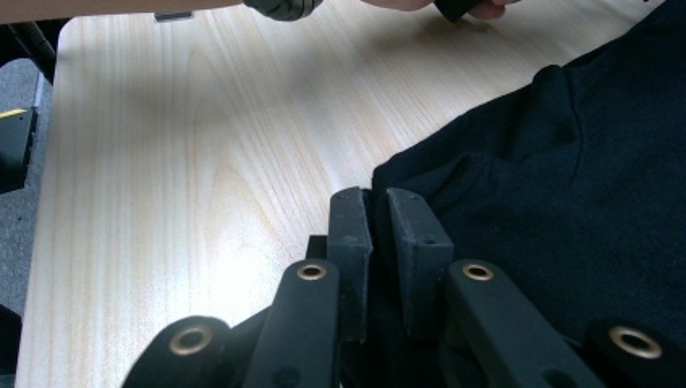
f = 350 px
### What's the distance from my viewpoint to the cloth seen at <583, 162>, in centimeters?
It's about 12.8 centimeters away.

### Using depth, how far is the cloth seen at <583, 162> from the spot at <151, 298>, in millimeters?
Straight line: 157 millimeters.

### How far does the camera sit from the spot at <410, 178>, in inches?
Around 4.9 inches.

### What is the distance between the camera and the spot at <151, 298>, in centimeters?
11.2 centimeters.

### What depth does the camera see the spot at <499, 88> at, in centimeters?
About 16.2 centimeters from the camera.

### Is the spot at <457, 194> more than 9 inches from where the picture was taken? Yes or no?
no

